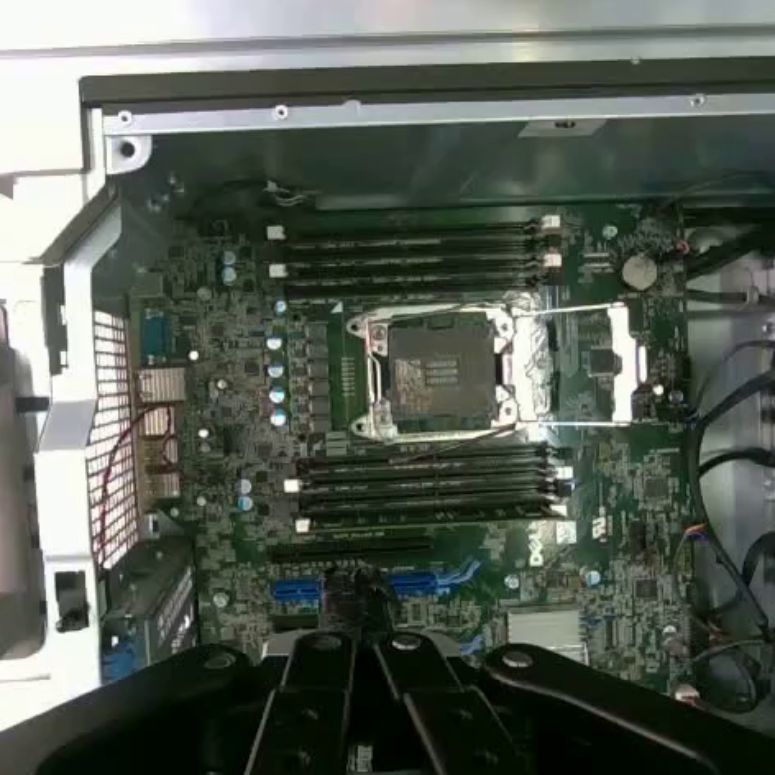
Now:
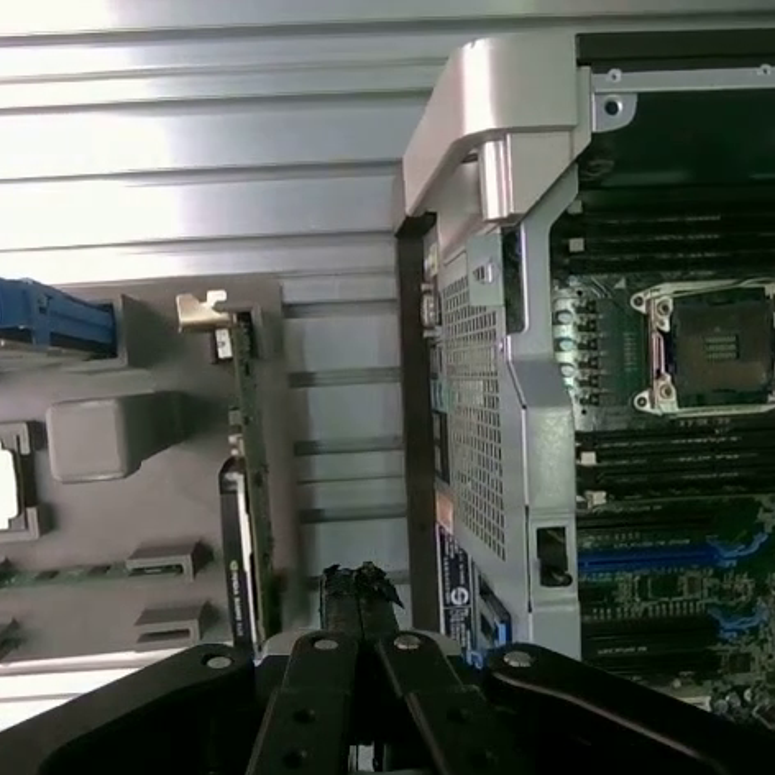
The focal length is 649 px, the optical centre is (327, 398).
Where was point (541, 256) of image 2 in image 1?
[81, 297]
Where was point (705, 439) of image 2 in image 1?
[426, 465]
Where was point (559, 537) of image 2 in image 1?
[82, 581]
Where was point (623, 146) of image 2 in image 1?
[261, 176]
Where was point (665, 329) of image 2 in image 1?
[383, 353]
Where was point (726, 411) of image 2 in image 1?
[448, 436]
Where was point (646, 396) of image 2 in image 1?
[364, 422]
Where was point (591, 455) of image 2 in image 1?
[296, 483]
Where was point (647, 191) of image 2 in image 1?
[362, 214]
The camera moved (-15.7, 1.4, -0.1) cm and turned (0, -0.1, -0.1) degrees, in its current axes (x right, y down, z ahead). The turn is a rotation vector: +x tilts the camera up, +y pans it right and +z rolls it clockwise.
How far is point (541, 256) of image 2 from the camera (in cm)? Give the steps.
In image 1: (81, 297)
Lens distortion: small
Corrected for the turn = (81, 297) rotated by (0, 0.1, 0.1) degrees = (82, 297)
Shift in x = 82 - 541 = -459 px
Pixels from centre = 82 - 327 = -245 px
Depth = (focal length · move right - pixels from centre · move ahead) / shift = (649 · (-15.7) - (-245) · (-0.1)) / (-459) = (-10189.3 - 24.5) / (-459) = -10213.8 / (-459) = 22.3 cm
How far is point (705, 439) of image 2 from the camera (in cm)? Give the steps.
In image 1: (426, 465)
Lens distortion: small
Corrected for the turn = (426, 465) rotated by (0, 0.1, 0.1) degrees = (427, 465)
Shift in x = 427 - 705 = -278 px
Pixels from centre = 427 - 327 = 100 px
Depth = (focal length · move right - pixels from centre · move ahead) / shift = (649 · (-15.7) - 100 · (-0.1)) / (-278) = (-10189.3 - (-10)) / (-278) = -10179.3 / (-278) = 36.6 cm
